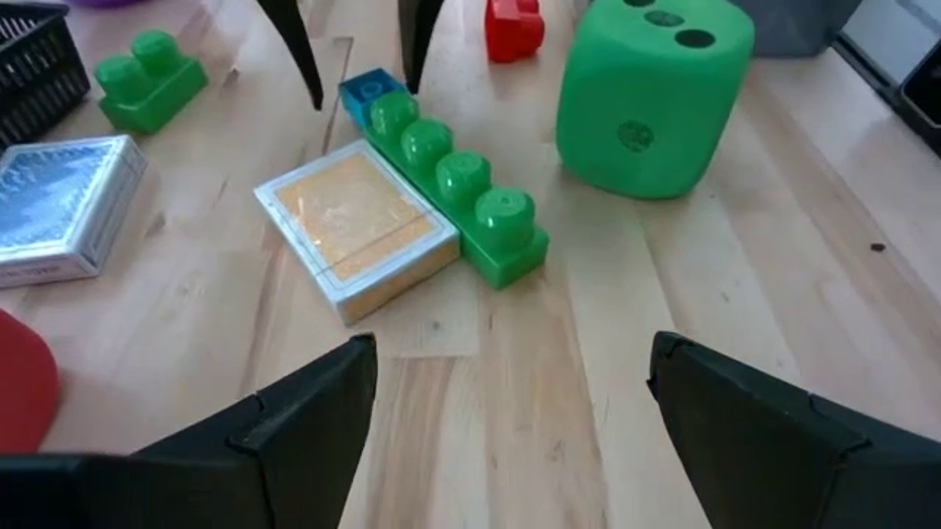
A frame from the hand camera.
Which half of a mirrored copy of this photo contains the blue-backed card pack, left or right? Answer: Right.
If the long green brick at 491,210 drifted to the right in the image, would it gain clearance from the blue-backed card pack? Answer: Yes.
